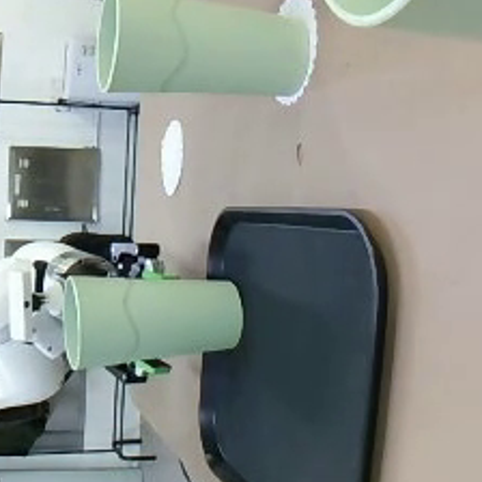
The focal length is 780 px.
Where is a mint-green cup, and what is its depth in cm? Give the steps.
Location: (119, 319)
Endpoints: (65, 323), (242, 323)
Size in the image = 242 - 65 = 177 px
Physical size ≈ 16.5 cm
Distance = focal length · physical size / size in the image = 780 · 16.5 / 177 = 72.7 cm
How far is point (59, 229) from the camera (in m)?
4.38
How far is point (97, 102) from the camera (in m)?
4.25
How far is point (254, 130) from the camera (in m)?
0.70
